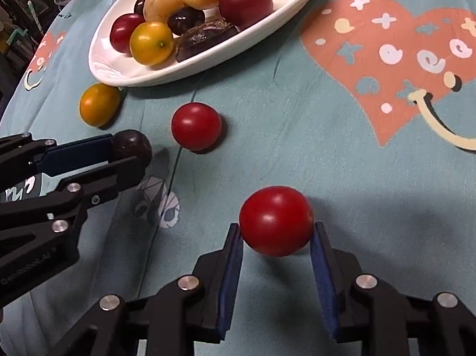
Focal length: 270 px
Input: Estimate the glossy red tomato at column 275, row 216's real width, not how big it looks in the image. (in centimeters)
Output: 3.2 cm
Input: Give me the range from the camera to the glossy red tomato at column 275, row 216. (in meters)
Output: 0.108 m
